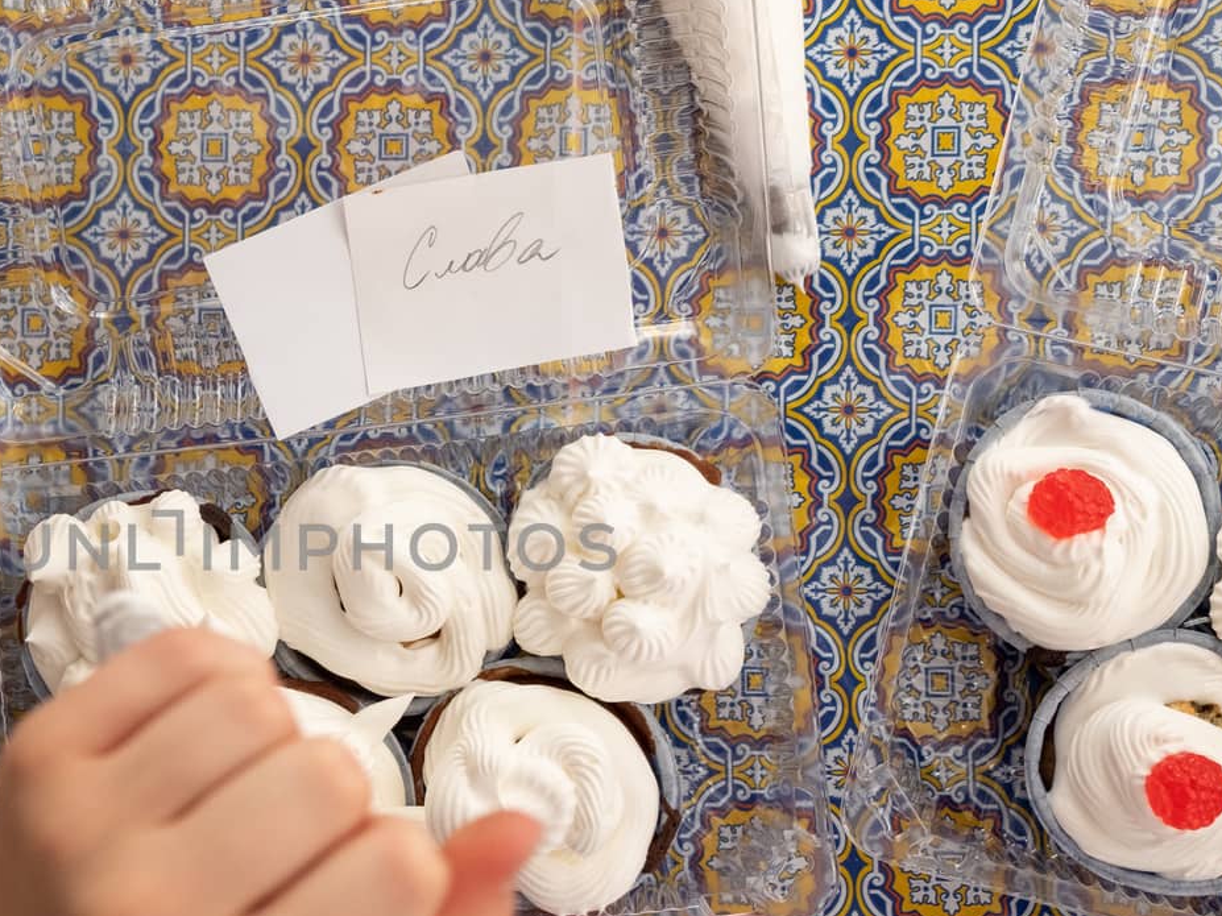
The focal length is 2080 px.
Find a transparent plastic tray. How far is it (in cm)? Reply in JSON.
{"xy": [497, 452], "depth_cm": 54.7}
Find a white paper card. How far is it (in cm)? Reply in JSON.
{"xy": [303, 309], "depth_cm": 54.6}
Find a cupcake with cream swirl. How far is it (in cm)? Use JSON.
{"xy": [1084, 522], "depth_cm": 51.0}
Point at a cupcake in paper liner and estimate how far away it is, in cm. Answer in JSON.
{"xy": [554, 780], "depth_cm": 51.8}
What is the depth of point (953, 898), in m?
0.560
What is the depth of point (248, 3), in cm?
55.7
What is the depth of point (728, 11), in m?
0.527
